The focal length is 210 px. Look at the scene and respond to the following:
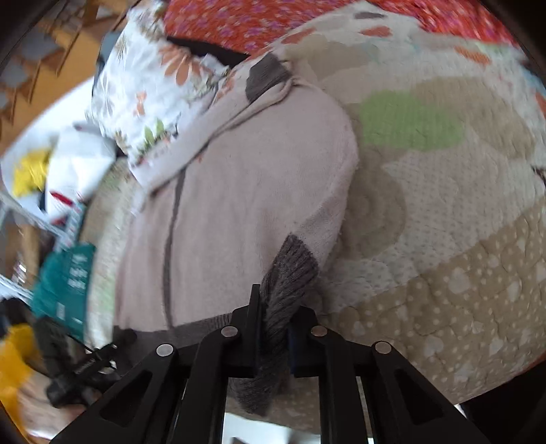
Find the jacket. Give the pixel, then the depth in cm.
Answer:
(238,191), 19.9 cm

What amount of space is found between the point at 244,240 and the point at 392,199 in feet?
0.384

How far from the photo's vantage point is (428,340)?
0.077 meters

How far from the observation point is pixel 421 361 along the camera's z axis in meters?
0.074

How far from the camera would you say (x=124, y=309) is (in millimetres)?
273

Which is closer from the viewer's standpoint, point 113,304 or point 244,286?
point 244,286

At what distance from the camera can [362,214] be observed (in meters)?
0.124

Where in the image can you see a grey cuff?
[293, 269]

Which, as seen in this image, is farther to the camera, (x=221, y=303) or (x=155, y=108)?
(x=155, y=108)

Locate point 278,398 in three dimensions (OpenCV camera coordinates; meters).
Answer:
(0.006, 0.112, 0.112)

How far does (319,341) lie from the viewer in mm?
69

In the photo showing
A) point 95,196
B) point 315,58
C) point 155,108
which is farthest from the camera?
point 95,196

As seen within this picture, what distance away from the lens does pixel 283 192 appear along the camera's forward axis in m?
0.168

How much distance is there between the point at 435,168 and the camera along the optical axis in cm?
10.3

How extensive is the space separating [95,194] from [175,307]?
2.857ft

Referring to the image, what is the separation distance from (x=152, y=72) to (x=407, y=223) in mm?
639

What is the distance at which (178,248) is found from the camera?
219 millimetres

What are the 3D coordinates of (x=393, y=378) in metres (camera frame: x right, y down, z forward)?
(0.040, 0.046, 0.046)

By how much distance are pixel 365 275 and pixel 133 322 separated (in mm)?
303
